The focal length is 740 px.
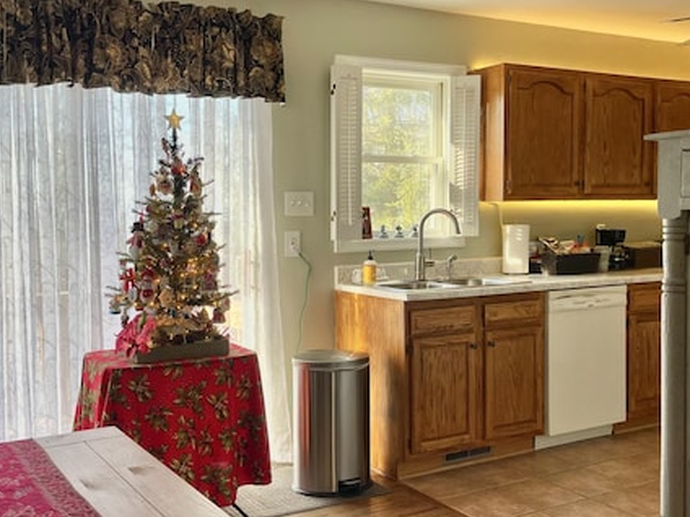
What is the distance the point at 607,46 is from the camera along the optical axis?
5.52 metres

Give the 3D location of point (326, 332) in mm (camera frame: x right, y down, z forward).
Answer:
(-113, 436, 4367)

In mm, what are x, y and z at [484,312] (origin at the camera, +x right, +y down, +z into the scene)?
(776, 306, 4230)

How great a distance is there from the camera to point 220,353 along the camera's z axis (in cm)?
326

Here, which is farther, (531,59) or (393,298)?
(531,59)

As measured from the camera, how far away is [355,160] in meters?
4.34

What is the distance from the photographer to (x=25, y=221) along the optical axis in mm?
3322

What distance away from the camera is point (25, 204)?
10.9 feet

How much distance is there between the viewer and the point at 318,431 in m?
3.70

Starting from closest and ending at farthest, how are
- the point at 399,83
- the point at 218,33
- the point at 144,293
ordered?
the point at 144,293 → the point at 218,33 → the point at 399,83

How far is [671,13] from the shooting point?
4.97m

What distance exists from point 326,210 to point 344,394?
1.13m

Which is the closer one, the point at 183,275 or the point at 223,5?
the point at 183,275

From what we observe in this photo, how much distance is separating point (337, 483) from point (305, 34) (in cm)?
245

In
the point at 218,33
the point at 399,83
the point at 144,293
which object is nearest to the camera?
the point at 144,293

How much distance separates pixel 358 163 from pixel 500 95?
3.47 feet

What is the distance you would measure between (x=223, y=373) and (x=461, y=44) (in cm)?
279

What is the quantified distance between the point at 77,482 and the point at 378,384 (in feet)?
8.70

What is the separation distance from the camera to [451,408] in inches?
162

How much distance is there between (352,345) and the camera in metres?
4.28

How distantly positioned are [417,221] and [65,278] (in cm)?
226

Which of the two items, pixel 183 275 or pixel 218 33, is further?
pixel 218 33

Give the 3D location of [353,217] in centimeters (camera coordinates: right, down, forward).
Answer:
(5, -24, 436)
